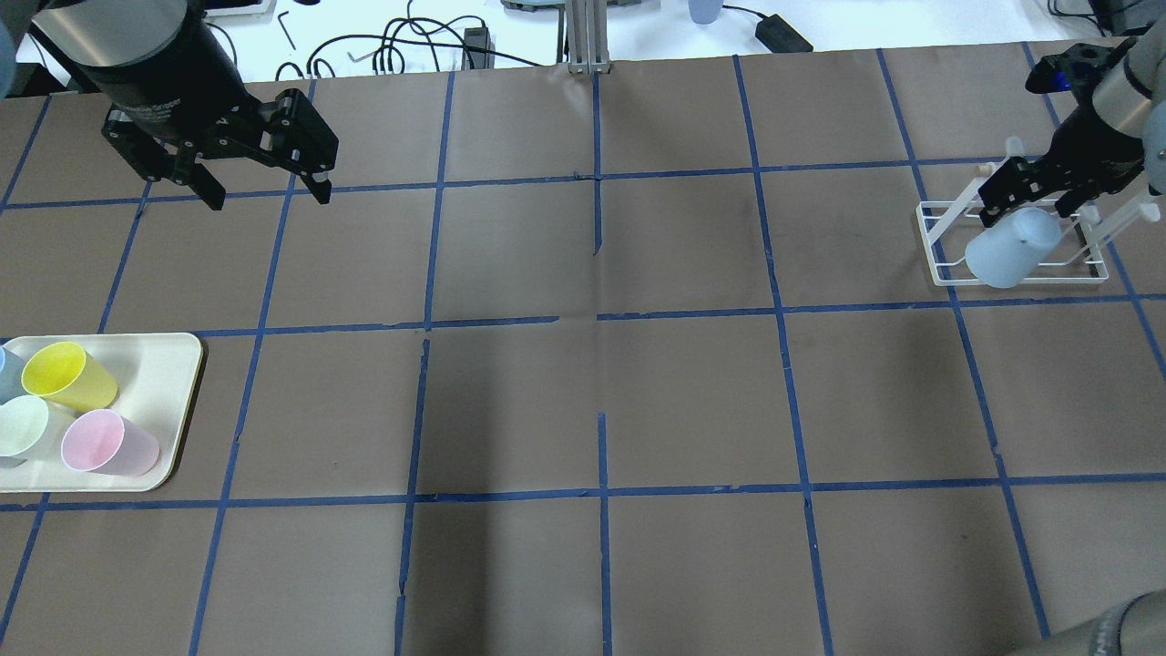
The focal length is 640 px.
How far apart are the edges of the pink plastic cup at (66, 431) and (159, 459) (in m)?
0.106
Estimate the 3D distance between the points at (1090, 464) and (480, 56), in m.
1.120
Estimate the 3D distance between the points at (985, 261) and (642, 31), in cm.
75.8
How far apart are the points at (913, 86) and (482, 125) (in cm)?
69.9
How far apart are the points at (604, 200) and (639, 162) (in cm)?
8.8
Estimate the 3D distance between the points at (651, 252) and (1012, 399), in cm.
50.0
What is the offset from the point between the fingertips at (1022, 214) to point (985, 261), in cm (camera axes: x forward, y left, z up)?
4.1, 1.8, -5.1
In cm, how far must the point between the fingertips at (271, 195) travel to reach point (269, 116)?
10.9
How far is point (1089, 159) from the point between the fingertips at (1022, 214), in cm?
14.3
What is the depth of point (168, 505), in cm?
80.6
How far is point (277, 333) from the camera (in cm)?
90.0
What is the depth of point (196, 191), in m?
0.510
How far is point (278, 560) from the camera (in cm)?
77.2
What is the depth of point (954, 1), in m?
1.204
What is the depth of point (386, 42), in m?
1.180
